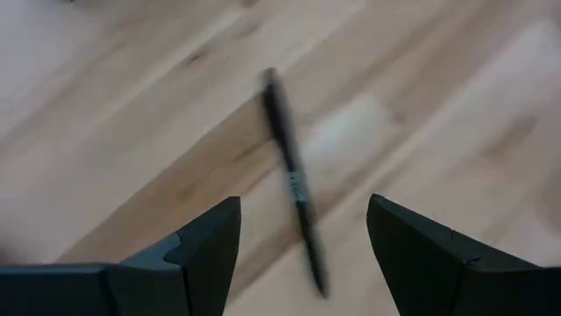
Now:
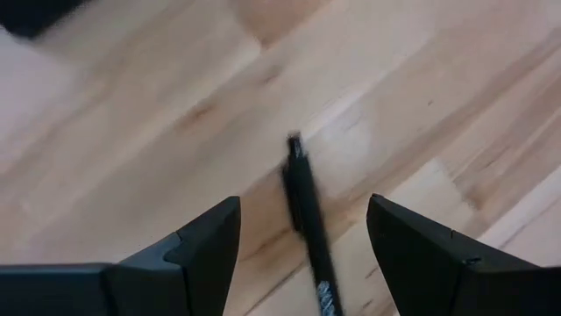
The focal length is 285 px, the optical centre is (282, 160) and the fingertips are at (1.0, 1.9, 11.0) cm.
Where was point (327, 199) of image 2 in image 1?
[297, 116]
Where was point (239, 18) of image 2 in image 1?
out of view
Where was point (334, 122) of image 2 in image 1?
[299, 61]
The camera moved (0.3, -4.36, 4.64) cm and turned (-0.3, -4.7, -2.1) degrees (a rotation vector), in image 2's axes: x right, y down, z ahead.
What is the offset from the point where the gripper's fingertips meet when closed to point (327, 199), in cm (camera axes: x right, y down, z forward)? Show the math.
In image 1: (297, 116)
Lens distortion: small
With the camera's turn undone = (297, 116) rotated by (0.3, 4.7, 2.1) degrees = (322, 115)
Parallax in y = 115 - 199 = -84 px
Pixels from centre = 115 - 160 = -45 px
Depth = (focal length * move down - pixels from centre * move ahead) / parallax = (285 * (-4.36) - (-45) * 4.64) / (-84) = (-1242.6 - (-208.8)) / (-84) = -1033.8 / (-84) = 12.3 cm
Right of the camera = (x - centre x) * depth / focal length = (327 - 282) * 12.3 / 285 = 1.9 cm
Down from the camera = (y - centre y) * depth / focal length = (199 - 160) * 12.3 / 285 = 1.7 cm
Offset = (right, down, depth) - fingertips = (1.9, 1.7, 12.3) - (1.0, 1.9, 11.0) = (0.9, -0.2, 1.3) cm
Would the fingertips close on that exact spot? maybe
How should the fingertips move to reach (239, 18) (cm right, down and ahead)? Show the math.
In image 1: out of view, so can't triangulate
Depth by eye ~ 12.5 cm
Right of the camera = (x - centre x) * depth / focal length = (239 - 282) * 12.5 / 285 = -1.9 cm
Down from the camera = (y - centre y) * depth / focal length = (18 - 160) * 12.5 / 285 = -6.2 cm
Offset = (right, down, depth) - fingertips = (-1.9, -6.2, 12.5) - (1.0, 1.9, 11.0) = (-2.9, -8.1, 1.5) cm
Would the fingertips close on that exact spot? no
